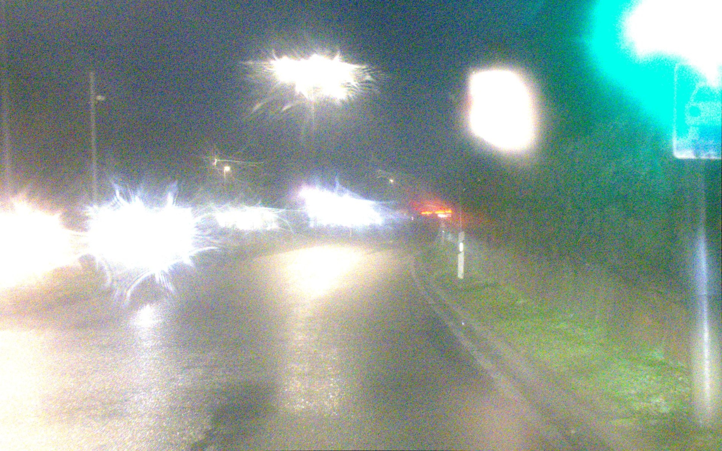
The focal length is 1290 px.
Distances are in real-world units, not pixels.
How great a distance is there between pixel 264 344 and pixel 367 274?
178ft

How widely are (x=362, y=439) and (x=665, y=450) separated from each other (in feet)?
6.64

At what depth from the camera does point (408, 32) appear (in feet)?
74.3

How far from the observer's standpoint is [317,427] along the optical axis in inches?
366

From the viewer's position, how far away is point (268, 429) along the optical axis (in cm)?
920

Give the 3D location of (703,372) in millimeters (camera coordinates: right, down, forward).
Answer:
(2656, 1158, 9929)

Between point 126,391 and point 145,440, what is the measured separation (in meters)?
2.79

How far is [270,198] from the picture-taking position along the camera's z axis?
6885 centimetres

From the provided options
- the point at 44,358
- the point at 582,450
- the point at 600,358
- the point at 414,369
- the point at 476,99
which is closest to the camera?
the point at 582,450

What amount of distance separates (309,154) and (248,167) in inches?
132

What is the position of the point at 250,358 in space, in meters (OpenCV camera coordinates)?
(-1.13, 1.43, 13.43)

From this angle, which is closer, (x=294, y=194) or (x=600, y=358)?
(x=600, y=358)

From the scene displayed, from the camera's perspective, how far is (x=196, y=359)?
13756mm

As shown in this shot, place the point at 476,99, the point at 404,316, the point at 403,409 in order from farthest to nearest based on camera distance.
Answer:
the point at 476,99
the point at 404,316
the point at 403,409

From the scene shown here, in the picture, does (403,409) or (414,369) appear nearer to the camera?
(403,409)

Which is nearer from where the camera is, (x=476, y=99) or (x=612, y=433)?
(x=612, y=433)

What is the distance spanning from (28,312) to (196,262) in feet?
56.0

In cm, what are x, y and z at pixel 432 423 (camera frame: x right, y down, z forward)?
(55, 150, 960)

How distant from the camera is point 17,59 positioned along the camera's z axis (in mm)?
24841

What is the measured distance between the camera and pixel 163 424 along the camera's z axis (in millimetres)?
9643

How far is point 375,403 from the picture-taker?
10.7 metres

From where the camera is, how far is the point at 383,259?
2727 inches

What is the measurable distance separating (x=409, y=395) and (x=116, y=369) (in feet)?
10.9
